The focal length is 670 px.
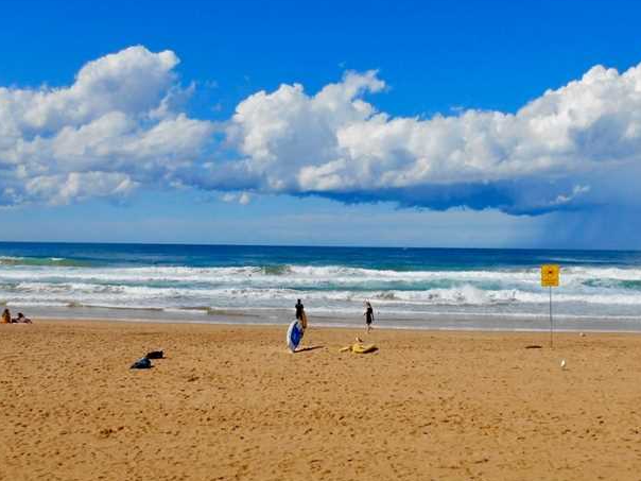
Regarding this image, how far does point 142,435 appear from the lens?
9010 mm

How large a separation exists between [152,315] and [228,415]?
17889mm

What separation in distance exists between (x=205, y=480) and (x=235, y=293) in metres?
29.6

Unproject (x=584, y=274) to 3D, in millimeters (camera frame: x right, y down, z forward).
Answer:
(19793, 2568, 49909)

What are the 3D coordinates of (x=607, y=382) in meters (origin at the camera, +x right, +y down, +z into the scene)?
(5.47, 2.71, 12.70)

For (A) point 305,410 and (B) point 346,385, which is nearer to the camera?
(A) point 305,410

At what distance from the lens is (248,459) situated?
809 centimetres

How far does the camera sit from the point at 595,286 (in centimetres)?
4101

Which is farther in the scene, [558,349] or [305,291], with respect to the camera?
[305,291]

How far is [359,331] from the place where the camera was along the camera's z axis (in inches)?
859

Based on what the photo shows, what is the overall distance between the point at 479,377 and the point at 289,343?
16.8ft

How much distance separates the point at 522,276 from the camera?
49099mm

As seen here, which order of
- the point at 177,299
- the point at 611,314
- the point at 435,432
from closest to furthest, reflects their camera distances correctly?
the point at 435,432 < the point at 611,314 < the point at 177,299

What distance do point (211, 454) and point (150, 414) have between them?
2.20 meters

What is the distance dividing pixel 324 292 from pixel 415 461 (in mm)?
29715

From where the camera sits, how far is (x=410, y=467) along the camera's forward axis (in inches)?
305

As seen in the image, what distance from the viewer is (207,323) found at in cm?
2469

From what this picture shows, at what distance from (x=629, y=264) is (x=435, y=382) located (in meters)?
71.3

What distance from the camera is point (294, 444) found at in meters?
8.66

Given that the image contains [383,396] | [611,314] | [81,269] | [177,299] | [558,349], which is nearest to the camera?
[383,396]

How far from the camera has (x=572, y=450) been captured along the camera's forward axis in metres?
8.36

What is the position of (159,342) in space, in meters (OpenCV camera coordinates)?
(-4.41, 2.80, 18.43)

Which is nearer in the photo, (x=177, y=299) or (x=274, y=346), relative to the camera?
(x=274, y=346)
